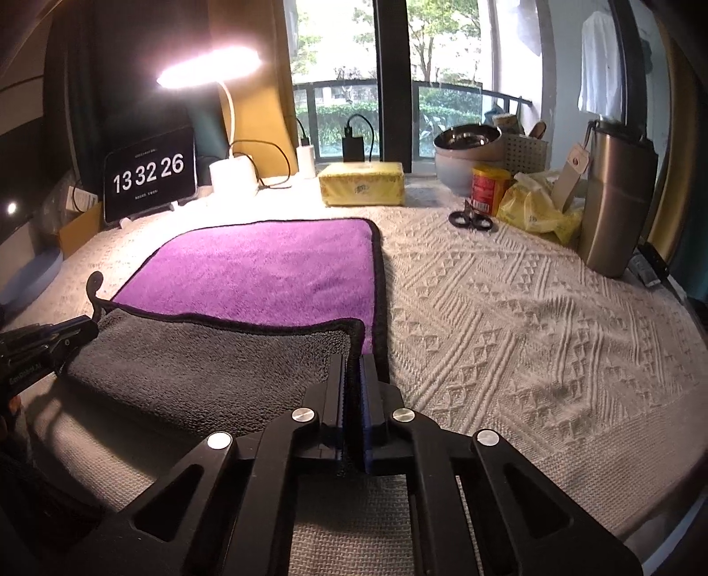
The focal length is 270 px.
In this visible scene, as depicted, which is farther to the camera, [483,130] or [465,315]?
[483,130]

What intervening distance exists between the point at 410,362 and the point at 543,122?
499mm

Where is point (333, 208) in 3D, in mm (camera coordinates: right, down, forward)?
(-24, -115, 380)

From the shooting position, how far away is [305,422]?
74 mm

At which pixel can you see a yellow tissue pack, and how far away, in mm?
[361,184], 359 mm

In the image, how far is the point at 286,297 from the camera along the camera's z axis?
0.210 meters

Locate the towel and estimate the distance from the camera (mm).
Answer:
(266, 270), 244 mm

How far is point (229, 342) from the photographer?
16.6 cm

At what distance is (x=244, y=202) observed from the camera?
447 millimetres

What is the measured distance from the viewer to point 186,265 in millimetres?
267

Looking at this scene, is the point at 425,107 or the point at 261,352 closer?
the point at 261,352

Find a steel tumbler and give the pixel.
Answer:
(617, 199)

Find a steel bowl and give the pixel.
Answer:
[469,142]

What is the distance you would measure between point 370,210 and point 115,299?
0.340 meters

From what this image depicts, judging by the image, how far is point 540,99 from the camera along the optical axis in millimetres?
1307

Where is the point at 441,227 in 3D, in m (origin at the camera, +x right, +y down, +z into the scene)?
(0.109, -0.074, 0.309)

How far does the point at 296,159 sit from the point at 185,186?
0.244 m

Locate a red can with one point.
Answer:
(489,186)

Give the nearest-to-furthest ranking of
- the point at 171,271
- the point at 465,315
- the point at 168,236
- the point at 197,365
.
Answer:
the point at 197,365 → the point at 465,315 → the point at 171,271 → the point at 168,236

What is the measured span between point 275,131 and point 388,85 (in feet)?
0.928

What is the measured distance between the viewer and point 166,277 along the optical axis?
24.8cm

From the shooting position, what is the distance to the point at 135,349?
6.10 inches
